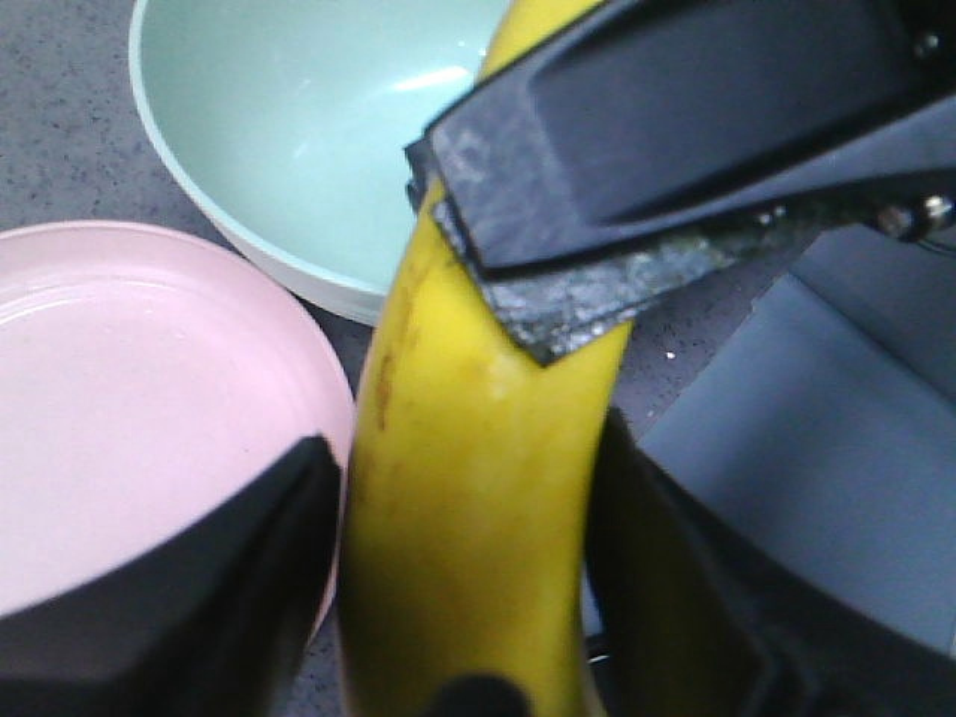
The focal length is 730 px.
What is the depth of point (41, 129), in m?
0.328
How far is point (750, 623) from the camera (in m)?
0.075
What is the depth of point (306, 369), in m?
0.278
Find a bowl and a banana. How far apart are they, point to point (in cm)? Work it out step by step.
Bowl: pixel (280, 108), depth ≈ 31.1 cm
Banana: pixel (475, 444), depth ≈ 10.0 cm
Offset in the image plane ≈ 13.7 cm
Depth offset = 31.1 - 10.0 = 21.1 cm
Distance = √(offset in the image plane² + depth offset²) = √(13.7² + 21.1²) = 25.2 cm
